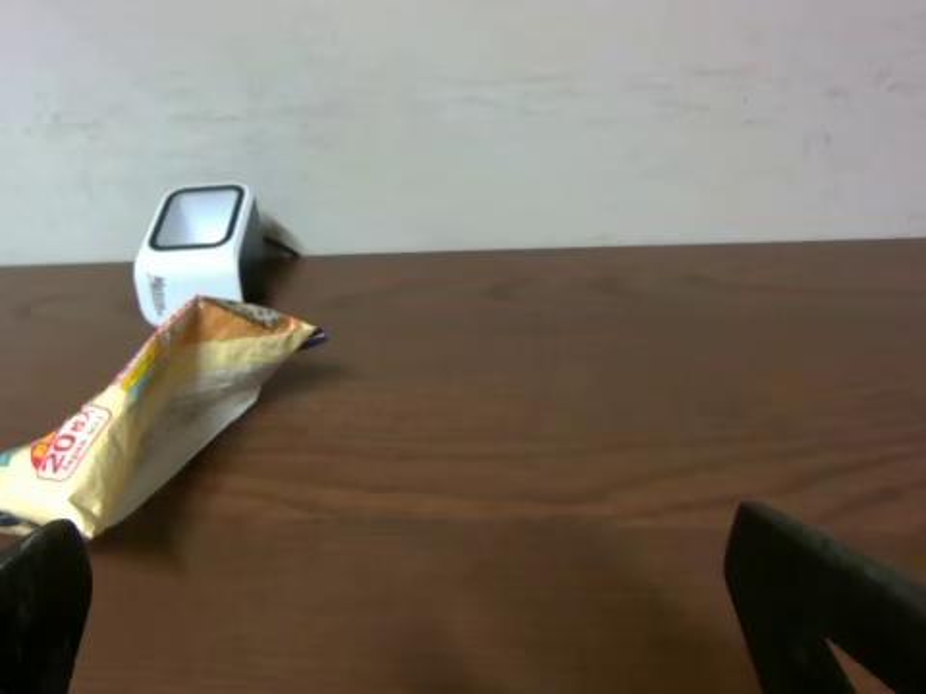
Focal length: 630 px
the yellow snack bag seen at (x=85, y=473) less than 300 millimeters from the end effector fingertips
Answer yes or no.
Yes
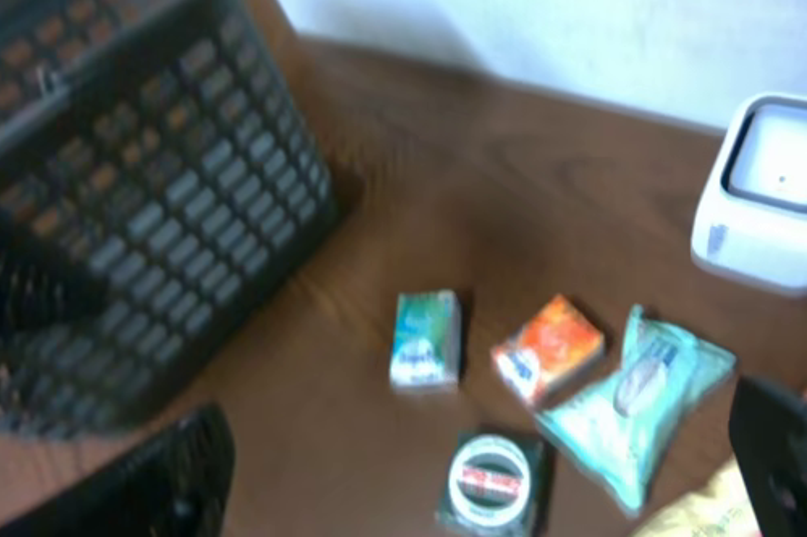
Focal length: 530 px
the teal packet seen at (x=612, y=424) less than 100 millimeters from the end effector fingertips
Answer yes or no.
No
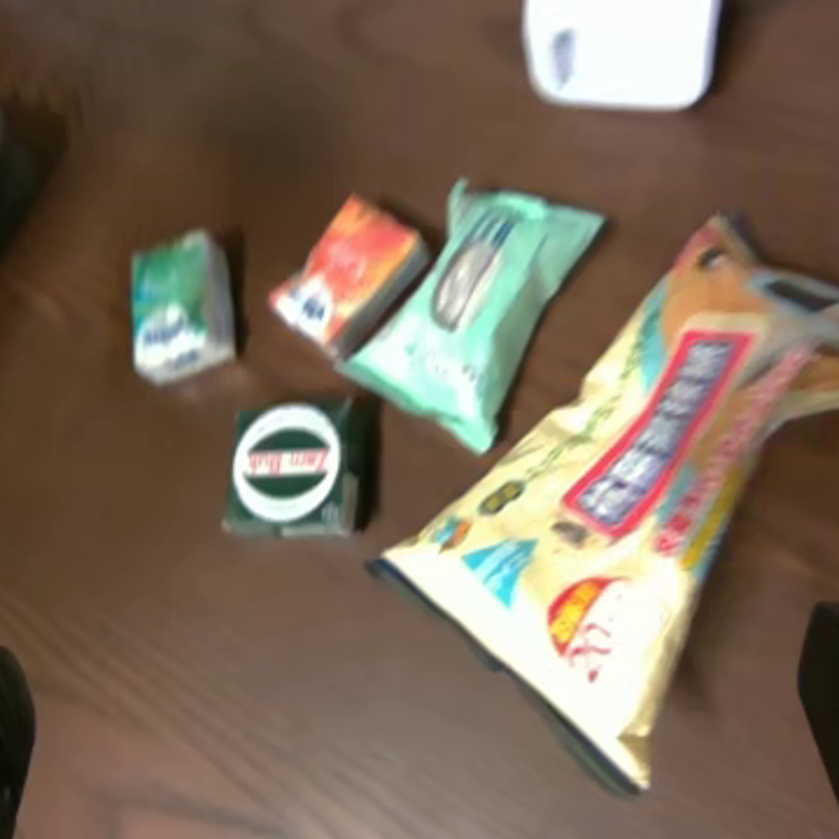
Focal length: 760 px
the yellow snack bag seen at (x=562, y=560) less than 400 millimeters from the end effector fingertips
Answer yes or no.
Yes
